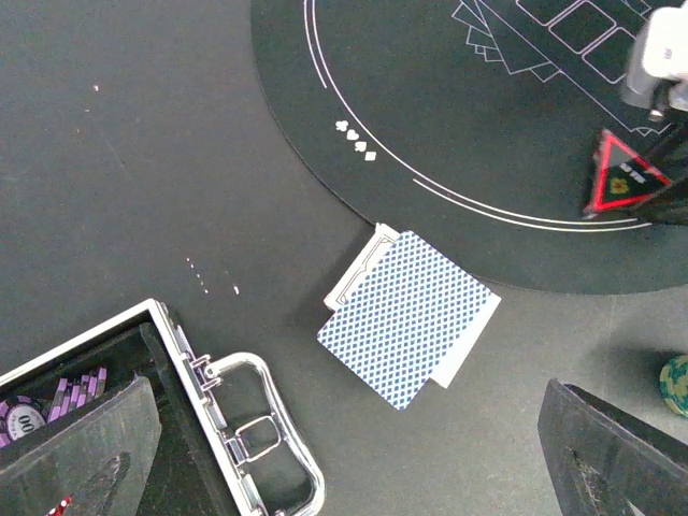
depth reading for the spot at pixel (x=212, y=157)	311 mm
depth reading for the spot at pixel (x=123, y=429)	81 mm
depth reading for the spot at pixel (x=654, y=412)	258 mm
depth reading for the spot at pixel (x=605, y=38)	329 mm
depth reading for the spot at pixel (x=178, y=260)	291 mm
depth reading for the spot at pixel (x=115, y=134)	318 mm
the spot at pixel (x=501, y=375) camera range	266 mm
